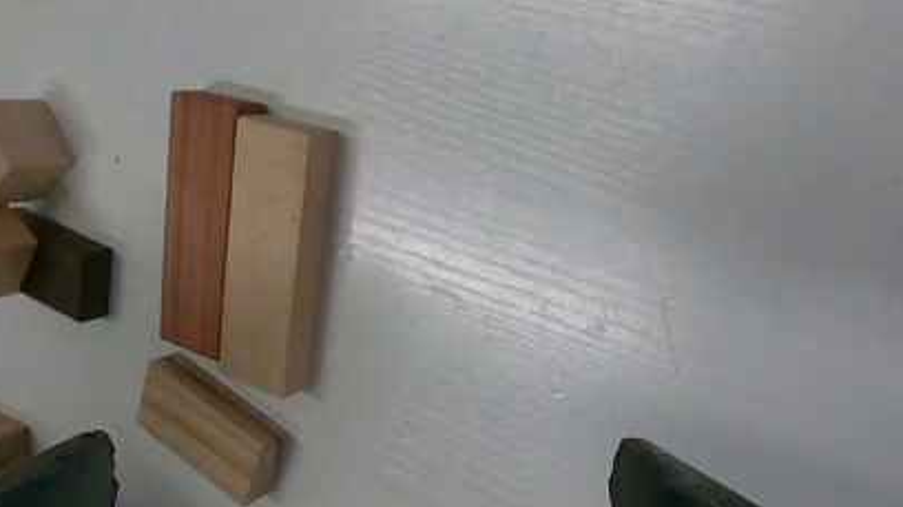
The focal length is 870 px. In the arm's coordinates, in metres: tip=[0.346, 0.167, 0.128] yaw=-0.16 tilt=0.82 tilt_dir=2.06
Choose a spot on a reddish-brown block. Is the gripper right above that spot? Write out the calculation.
Reddish-brown block: at (200, 218)
Where the gripper would land: (601, 323)
Offset right in the picture ~ -0.136 m
Offset up in the picture ~ 0.023 m
Picture right, in the arm's axes = (cos(yaw), sin(yaw)) = (cos(-0.16), sin(-0.16)) = (0.987, -0.159)
Picture up, in the arm's axes = (-sin(yaw), cos(yaw)) = (0.159, 0.987)
Move = offset right * picture right + offset up * picture up = -0.136 * (0.987, -0.159) + 0.023 * (0.159, 0.987) = (-0.131, 0.044) m
Goal = tip + move = (0.346, 0.167) + (-0.131, 0.044) = (0.215, 0.211) m
Distance to move = sqrt((-0.131)**2 + 0.044**2) = 0.138 m
Lined up (within 0.02 m)? 0.138 >= 0.02, so no
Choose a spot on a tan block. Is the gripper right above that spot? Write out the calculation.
Tan block: at (279, 251)
Where the gripper would land: (601, 323)
Offset right in the picture ~ -0.102 m
Offset up in the picture ~ 0.014 m
Picture right, in the arm's axes = (cos(yaw), sin(yaw)) = (cos(-0.16), sin(-0.16)) = (0.987, -0.159)
Picture up, in the arm's axes = (-sin(yaw), cos(yaw)) = (0.159, 0.987)
Move = offset right * picture right + offset up * picture up = -0.102 * (0.987, -0.159) + 0.014 * (0.159, 0.987) = (-0.098, 0.030) m
Goal = tip + move = (0.346, 0.167) + (-0.098, 0.030) = (0.248, 0.197) m
Distance to move = sqrt((-0.098)**2 + 0.030**2) = 0.102 m
Lined up (within 0.02 m)? 0.102 >= 0.02, so no
